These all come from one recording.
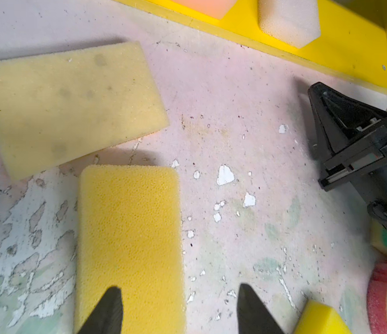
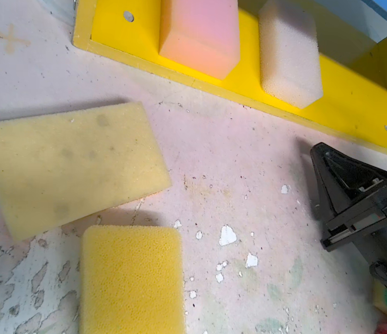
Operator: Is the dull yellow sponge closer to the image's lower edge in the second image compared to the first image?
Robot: yes
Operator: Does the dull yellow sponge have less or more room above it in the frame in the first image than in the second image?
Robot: less
